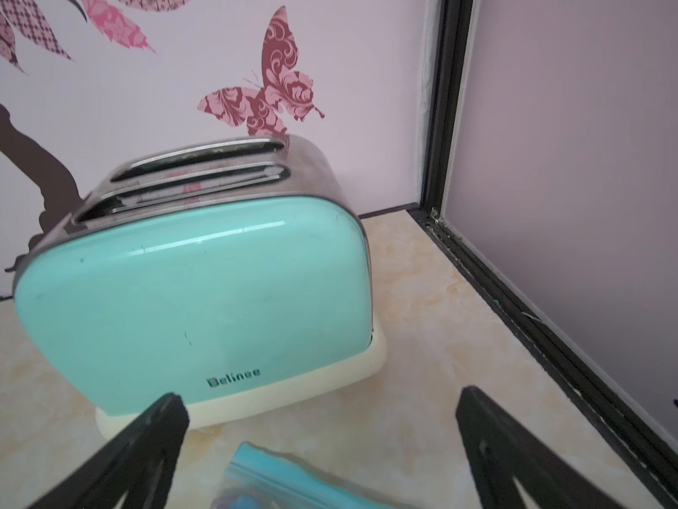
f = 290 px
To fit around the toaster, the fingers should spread 0.239 metres.
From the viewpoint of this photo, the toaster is 0.195 metres away.
